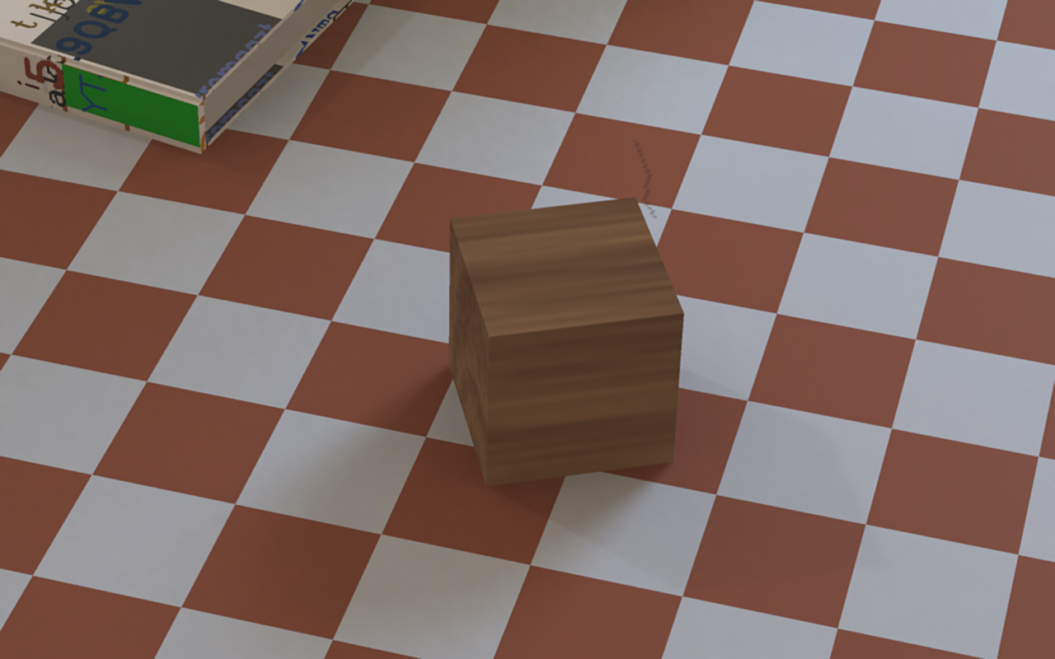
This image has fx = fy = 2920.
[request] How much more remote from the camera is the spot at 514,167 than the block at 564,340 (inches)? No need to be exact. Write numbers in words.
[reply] Three inches
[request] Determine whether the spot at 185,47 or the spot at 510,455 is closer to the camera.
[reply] The spot at 510,455
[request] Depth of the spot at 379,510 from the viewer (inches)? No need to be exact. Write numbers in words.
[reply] Eighteen inches
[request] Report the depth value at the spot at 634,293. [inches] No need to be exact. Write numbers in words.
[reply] Eighteen inches
